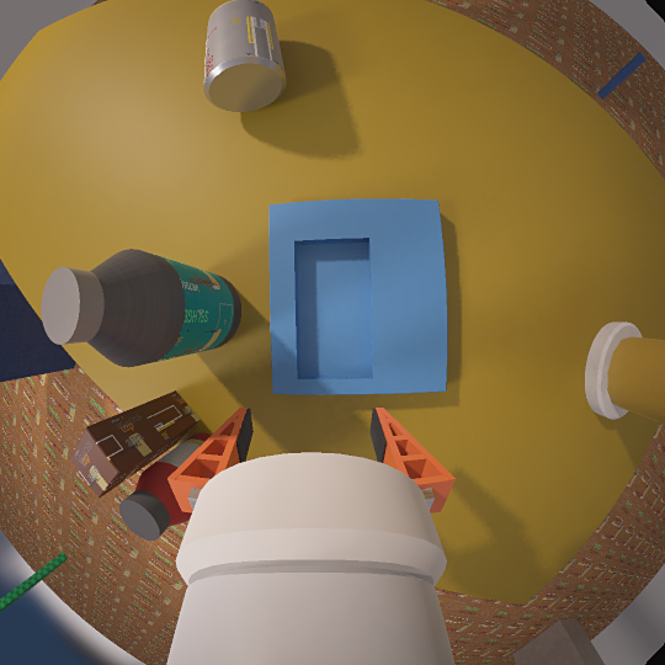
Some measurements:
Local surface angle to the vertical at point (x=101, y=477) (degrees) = 90 degrees
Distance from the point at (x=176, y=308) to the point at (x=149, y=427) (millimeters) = 95 mm
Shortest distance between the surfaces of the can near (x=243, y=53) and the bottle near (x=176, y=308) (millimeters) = 143 mm
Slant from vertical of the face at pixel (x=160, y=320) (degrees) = 31 degrees
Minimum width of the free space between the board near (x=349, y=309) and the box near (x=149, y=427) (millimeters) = 72 mm
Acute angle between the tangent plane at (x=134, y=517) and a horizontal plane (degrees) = 0 degrees
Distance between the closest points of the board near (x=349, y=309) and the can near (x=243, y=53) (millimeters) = 103 mm
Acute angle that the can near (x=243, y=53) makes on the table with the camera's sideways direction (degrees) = 81 degrees
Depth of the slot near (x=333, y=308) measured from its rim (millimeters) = 12 mm
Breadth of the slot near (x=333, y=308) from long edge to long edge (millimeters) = 50 mm
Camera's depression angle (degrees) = 86 degrees
